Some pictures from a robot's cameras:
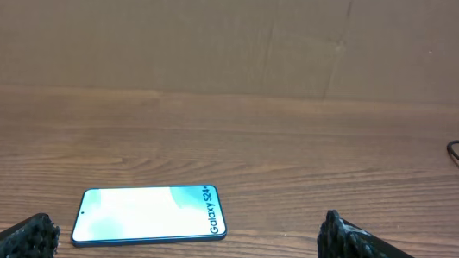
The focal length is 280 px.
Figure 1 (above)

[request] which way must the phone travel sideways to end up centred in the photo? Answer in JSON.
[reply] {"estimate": "right"}
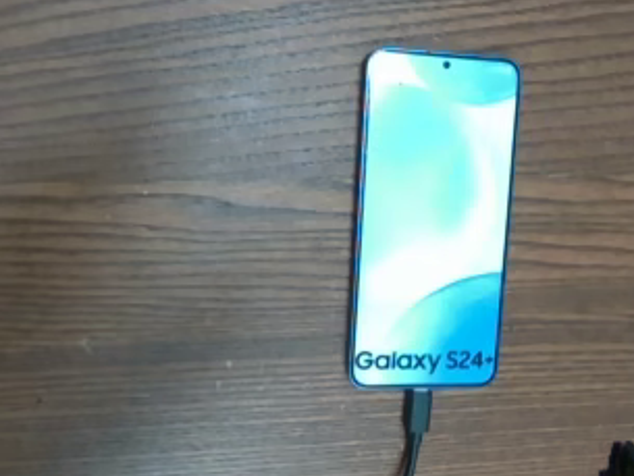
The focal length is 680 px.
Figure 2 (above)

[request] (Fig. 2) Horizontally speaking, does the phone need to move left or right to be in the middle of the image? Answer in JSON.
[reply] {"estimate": "left"}
